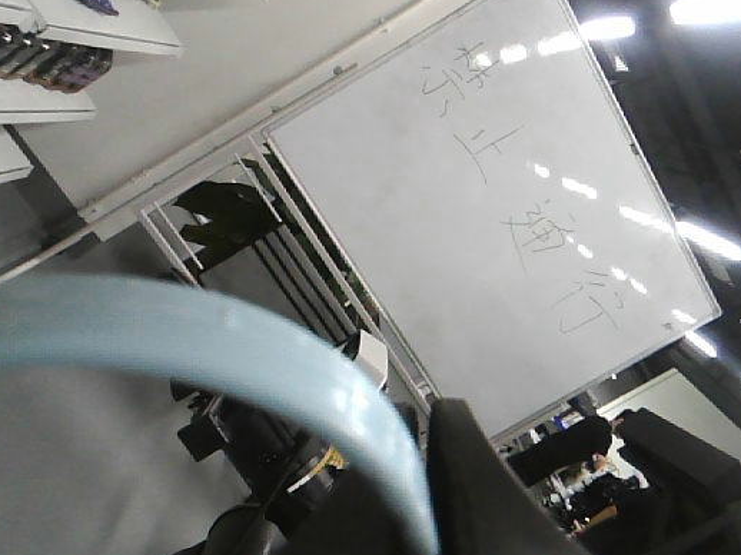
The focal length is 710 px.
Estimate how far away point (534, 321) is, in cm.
214.5
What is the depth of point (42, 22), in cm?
115.4
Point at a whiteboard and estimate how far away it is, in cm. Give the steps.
Pixel: (478, 179)
Opposite edges: (403, 46), (608, 373)
Apparent size = √((608 - 403)² + (373 - 46)²) = 386 px
Real size ≈ 115.2 cm
Depth = focal length × real size / apparent size = 710 × 115.2 / 386 = 211.9 cm
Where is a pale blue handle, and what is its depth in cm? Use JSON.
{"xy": [210, 341], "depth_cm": 7.0}
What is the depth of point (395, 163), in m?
1.991
